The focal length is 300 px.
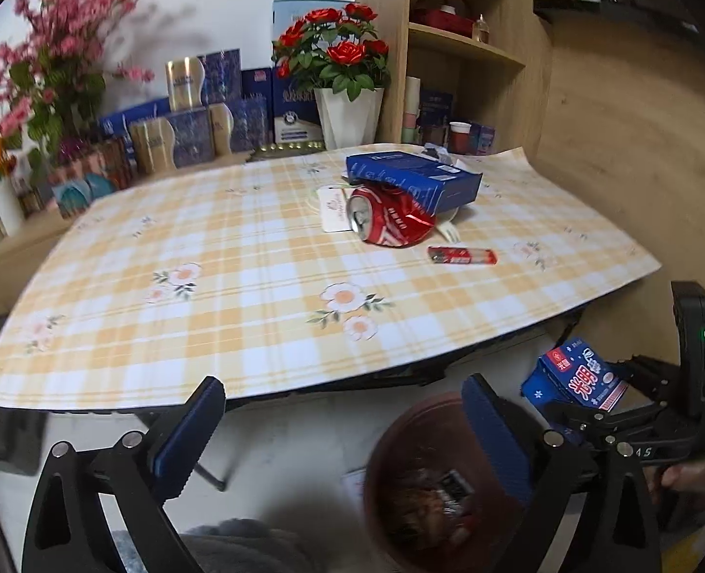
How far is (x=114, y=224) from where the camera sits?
379 millimetres

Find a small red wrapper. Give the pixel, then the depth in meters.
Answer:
(461,255), 0.316 meters

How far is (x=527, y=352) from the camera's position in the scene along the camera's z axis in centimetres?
83.8

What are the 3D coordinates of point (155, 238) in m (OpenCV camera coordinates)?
(-0.269, -0.067, 0.339)

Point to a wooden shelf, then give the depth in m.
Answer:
[466, 52], 0.675 m

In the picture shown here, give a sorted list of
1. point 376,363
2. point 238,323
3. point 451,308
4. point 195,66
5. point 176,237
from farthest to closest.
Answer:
point 195,66, point 176,237, point 451,308, point 238,323, point 376,363

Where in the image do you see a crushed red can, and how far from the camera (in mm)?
[389,214], 319 mm

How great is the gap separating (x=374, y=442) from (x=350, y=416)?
0.09 meters

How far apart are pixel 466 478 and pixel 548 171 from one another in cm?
91.5

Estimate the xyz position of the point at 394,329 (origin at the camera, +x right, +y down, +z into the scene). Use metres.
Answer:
(0.035, 0.035, 0.241)

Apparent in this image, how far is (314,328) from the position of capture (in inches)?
9.34

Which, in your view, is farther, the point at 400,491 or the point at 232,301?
the point at 400,491

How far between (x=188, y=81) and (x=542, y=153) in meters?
1.11

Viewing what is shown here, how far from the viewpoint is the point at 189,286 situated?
26.7 cm

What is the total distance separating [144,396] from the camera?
169 millimetres

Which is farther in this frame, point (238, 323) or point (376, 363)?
point (238, 323)

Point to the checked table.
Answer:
(227,270)

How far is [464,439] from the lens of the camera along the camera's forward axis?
0.42 metres

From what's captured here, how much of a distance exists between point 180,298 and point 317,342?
14.6 centimetres

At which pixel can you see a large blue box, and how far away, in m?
[416,179], 0.309 m

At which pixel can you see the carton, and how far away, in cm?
(577, 374), 18.5 cm

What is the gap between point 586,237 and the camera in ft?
1.40

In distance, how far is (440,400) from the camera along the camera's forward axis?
35.7 cm
